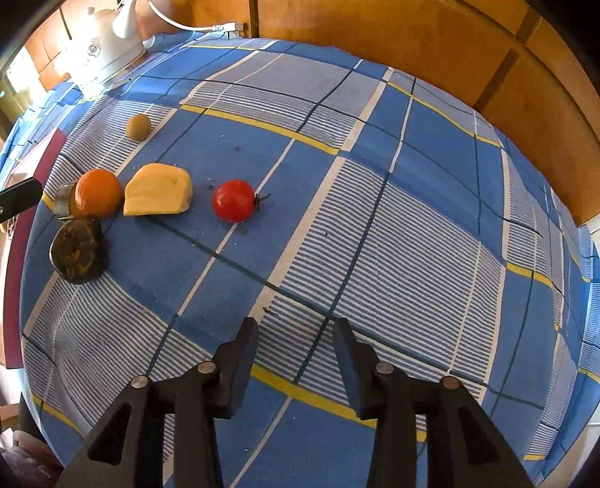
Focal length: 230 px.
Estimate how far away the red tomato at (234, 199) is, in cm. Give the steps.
Physical span: about 2.6 cm
Edge pixels: (234, 179), (234, 223)
Apparent span = 223 - 179 = 44 px
Distance = focal length * physical span / apparent span = 230 * 2.6 / 44 = 13.6 cm
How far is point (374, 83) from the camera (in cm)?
19.5
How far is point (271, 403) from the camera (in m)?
0.11
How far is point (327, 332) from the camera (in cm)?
12.3
